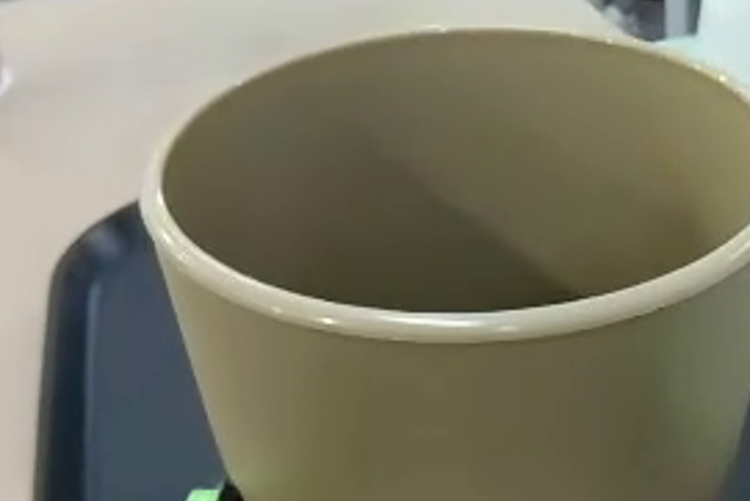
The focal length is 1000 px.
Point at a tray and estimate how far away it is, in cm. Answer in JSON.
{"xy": [125, 441], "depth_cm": 30.6}
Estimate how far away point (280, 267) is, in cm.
14.5
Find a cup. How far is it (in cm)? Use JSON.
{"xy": [471, 261], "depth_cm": 16.1}
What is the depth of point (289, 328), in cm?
8.9
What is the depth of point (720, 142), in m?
0.13
